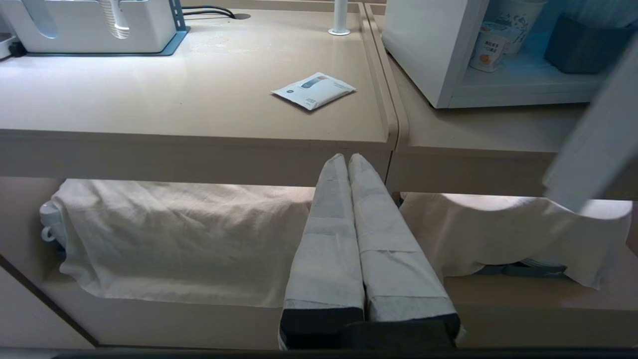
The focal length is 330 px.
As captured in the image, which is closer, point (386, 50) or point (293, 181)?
point (293, 181)

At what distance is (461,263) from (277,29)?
768 mm

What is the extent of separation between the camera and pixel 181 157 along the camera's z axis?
0.503m

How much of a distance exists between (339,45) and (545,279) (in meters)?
0.826

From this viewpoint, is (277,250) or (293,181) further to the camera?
(277,250)

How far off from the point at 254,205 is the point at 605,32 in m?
0.722

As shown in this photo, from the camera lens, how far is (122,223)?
31.59 inches

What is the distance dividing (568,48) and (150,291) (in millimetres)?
1033

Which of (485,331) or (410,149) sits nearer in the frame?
(410,149)

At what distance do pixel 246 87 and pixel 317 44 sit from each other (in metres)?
0.271

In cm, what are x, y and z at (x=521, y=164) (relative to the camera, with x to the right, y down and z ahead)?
(31.2, -2.8, 49.5)

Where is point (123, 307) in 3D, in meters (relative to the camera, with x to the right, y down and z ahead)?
(-0.522, 0.337, 0.872)

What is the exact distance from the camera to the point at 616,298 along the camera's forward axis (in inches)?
33.37

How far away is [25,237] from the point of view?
0.779 metres

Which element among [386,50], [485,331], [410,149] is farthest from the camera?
[485,331]

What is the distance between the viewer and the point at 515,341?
3.102ft

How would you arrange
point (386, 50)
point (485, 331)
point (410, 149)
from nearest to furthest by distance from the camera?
point (410, 149)
point (386, 50)
point (485, 331)

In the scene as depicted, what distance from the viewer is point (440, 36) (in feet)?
1.630

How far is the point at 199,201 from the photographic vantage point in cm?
80.5

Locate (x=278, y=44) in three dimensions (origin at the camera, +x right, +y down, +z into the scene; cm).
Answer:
(-9.3, -32.9, 77.0)

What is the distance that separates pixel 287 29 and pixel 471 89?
1.753ft

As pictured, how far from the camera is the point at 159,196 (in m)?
0.815

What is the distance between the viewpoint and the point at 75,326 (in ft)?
3.106
